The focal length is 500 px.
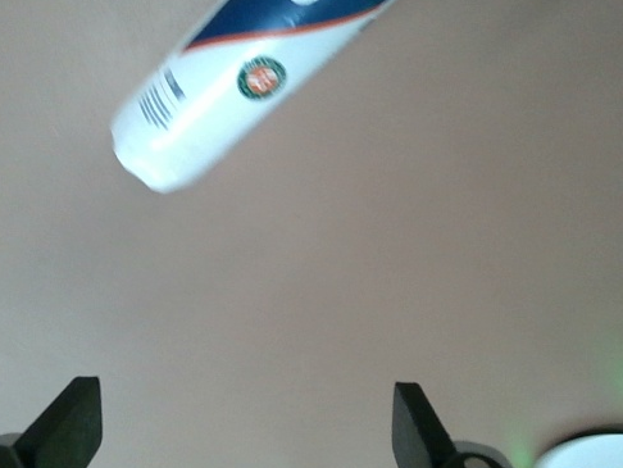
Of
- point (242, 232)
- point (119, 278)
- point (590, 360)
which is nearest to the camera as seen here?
point (242, 232)

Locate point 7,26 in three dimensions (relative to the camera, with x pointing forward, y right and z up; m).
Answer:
(0.341, -0.221, 0.151)

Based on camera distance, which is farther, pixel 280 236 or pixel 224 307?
pixel 224 307

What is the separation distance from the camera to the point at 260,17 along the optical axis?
0.897 feet

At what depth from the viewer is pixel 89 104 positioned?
0.38 meters

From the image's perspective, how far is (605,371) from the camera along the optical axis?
1.757 feet

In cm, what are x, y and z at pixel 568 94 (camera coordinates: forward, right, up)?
(36.6, 18.5, 10.1)

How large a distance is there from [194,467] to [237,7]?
1.996 ft

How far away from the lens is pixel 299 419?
60.1cm

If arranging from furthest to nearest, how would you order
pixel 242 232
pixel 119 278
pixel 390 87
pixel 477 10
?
pixel 119 278, pixel 242 232, pixel 390 87, pixel 477 10

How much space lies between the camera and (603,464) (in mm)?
573

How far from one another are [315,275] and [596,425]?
38.6 cm

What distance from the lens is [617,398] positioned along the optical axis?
0.56 m

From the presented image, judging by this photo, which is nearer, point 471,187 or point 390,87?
point 390,87

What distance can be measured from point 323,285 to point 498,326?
0.18 m

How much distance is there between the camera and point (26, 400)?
0.60 metres

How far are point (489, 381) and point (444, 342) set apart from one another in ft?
0.26

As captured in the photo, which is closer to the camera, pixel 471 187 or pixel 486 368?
pixel 471 187

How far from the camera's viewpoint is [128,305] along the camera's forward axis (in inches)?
19.69

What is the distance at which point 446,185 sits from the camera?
412 millimetres

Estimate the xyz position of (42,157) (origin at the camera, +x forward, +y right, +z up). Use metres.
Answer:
(0.403, -0.227, 0.065)

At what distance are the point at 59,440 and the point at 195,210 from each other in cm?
32.1

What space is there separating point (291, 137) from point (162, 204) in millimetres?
131
